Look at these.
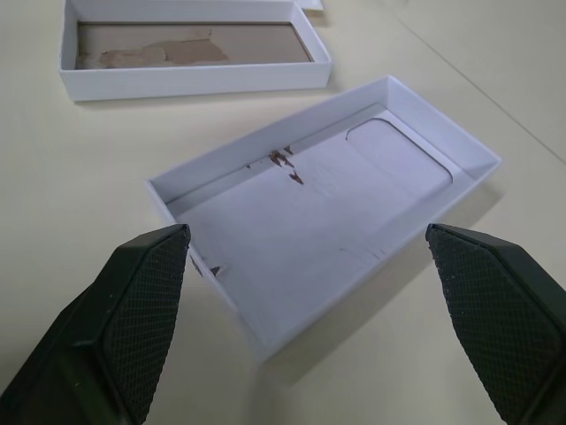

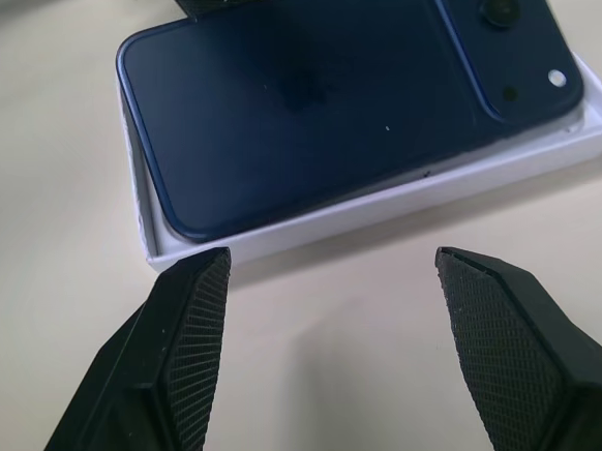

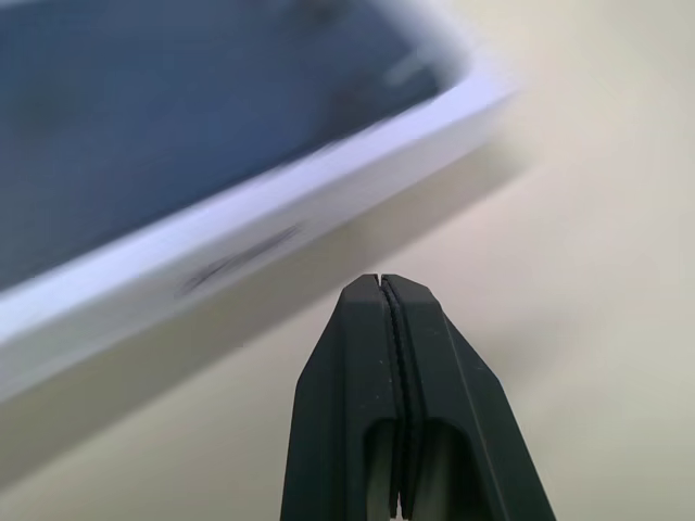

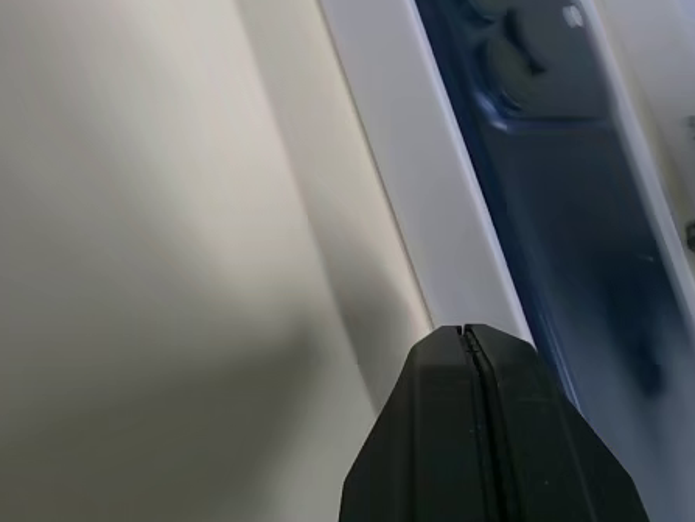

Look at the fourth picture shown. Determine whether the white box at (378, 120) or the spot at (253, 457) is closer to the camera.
The spot at (253, 457) is in front.

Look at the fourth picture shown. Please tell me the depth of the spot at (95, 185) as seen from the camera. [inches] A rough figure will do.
Roughly 3 inches.

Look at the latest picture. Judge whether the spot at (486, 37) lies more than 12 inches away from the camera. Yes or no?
No.

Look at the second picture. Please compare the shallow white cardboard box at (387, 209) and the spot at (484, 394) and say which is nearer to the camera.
The spot at (484, 394) is the nearer one.

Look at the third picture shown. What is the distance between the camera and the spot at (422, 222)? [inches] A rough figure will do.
The depth is 5 inches.

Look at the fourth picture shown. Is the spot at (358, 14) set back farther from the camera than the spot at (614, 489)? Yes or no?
Yes.

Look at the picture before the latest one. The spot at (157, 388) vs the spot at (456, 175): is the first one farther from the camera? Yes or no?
No.

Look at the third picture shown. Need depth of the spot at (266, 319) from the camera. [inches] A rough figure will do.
Roughly 4 inches.

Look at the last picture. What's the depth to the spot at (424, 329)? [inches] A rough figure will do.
Close to 5 inches.

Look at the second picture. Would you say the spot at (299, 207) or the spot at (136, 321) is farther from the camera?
That's the spot at (299, 207).

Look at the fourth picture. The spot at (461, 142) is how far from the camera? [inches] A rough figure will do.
5 inches or so.

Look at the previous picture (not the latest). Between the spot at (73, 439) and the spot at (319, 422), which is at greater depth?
The spot at (73, 439), I'd say.

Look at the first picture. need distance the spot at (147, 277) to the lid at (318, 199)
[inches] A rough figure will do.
About 5 inches.

